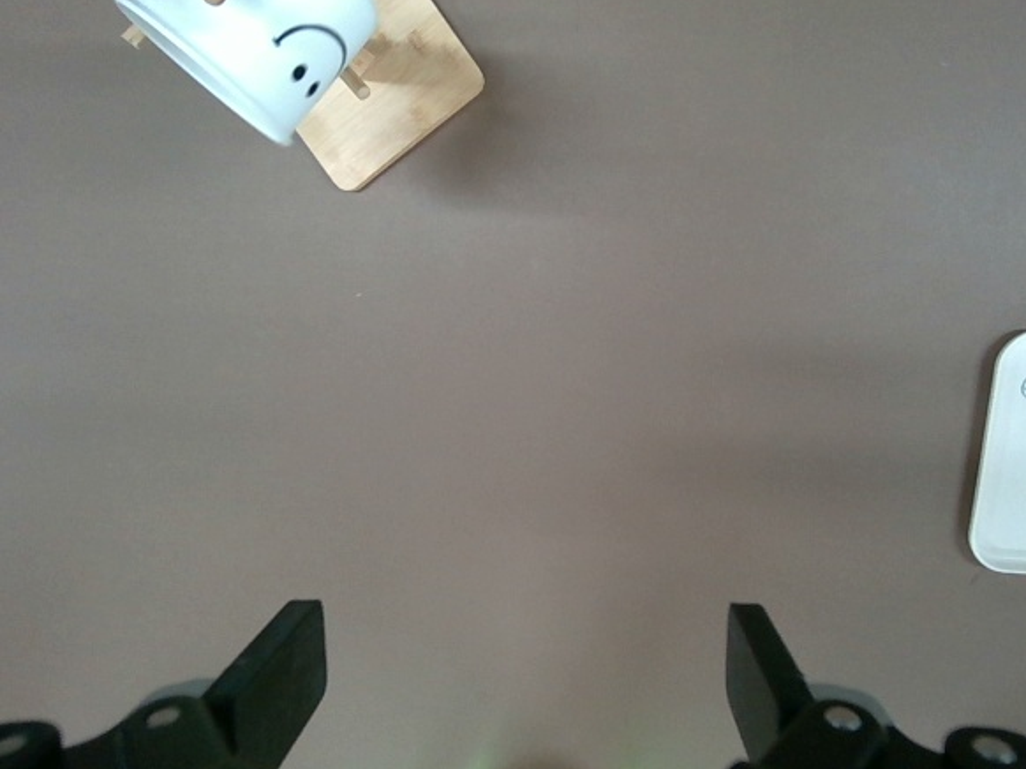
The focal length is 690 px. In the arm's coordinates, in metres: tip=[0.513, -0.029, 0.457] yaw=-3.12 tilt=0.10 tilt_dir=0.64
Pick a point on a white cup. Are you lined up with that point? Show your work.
White cup: at (295, 16)
Where the gripper would land: (601, 374)
Offset right in the image: about -0.128 m
Offset up in the image: about 0.210 m
Image right, in the arm's axes = (cos(yaw), sin(yaw)) = (cos(-3.12), sin(-3.12)) = (-1.000, -0.022)
Image up, in the arm's axes = (-sin(yaw), cos(yaw)) = (0.022, -1.000)
Move = offset right * image right + offset up * image up = -0.128 * (-1.000, -0.022) + 0.210 * (0.022, -1.000) = (0.133, -0.207) m
Goal = tip + move = (0.513, -0.029) + (0.133, -0.207) = (0.646, -0.236) m
Length of the move = sqrt(0.133^2 + (-0.207)^2) = 0.246 m
Lined up (within 0.02 m)? 0.246 >= 0.02, so no
